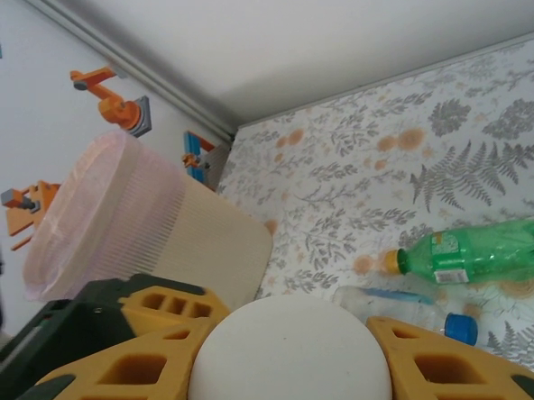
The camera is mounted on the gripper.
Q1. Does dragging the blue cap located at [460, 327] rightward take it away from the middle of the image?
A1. yes

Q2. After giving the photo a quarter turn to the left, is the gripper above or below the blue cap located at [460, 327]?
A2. below

